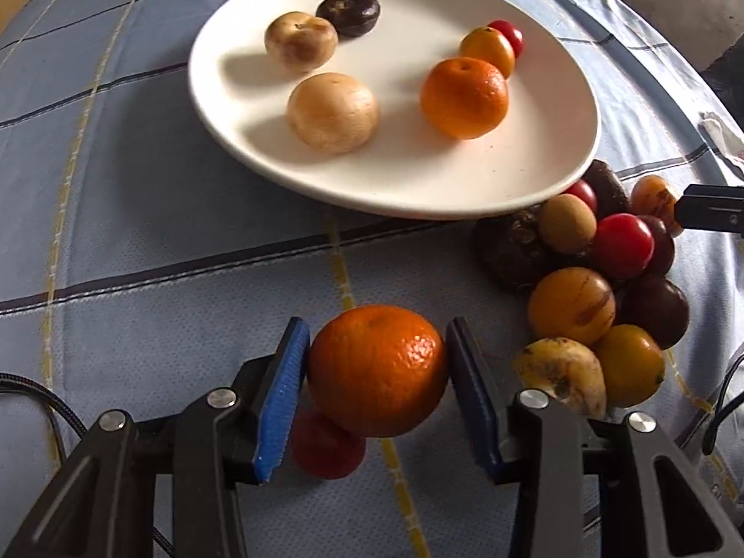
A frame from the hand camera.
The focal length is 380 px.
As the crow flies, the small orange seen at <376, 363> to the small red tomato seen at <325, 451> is 1.6 inches.
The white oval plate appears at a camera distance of 7.4 inches.
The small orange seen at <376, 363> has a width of 1.6 inches.
